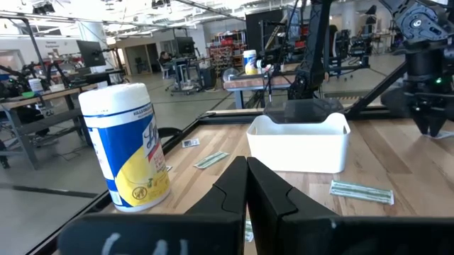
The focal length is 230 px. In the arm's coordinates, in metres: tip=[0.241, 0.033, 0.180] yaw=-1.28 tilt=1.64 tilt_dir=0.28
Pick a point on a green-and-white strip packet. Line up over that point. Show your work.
Green-and-white strip packet: at (353, 190)
Where the gripper would land: below the image
Offset right in the image ≈ 0.175 m
Offset up in the image ≈ 0.235 m
Image right, in the arm's axes = (cos(yaw), sin(yaw)) = (cos(-1.28), sin(-1.28)) = (0.287, -0.958)
Image up, in the arm's axes = (-sin(yaw), cos(yaw)) = (0.958, 0.287)
Move = offset right × image right + offset up × image up = 0.175 × (0.287, -0.958) + 0.235 × (0.958, 0.287) = (0.275, -0.100) m
New position = tip + move = (0.241, 0.033) + (0.275, -0.100) = (0.516, -0.067) m
Length of the move = √(0.275² + (-0.100)²) = 0.293 m
Lined up before moving (within 0.02 m)? 0.293 ≥ 0.02, so no
